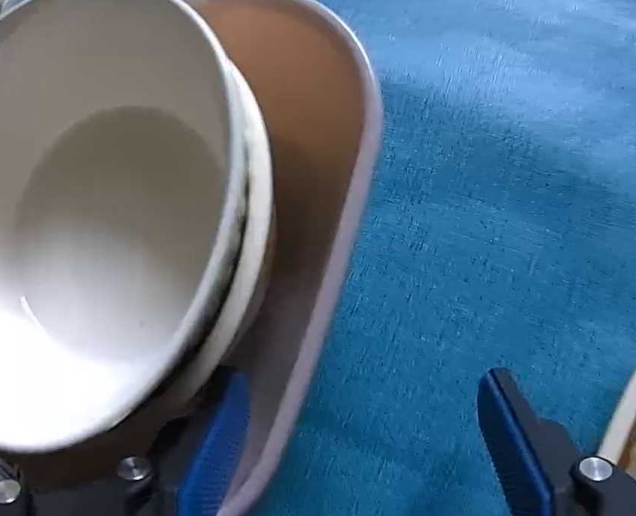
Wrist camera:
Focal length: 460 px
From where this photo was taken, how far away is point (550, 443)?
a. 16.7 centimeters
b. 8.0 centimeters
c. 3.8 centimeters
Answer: b
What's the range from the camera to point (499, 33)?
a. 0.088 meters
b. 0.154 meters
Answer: b
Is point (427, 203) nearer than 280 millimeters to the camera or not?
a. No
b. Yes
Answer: b
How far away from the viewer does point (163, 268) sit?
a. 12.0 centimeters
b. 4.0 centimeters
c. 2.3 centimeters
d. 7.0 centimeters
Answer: a
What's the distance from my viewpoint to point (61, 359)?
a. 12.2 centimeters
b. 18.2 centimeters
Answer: a
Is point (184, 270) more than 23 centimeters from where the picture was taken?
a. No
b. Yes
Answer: a
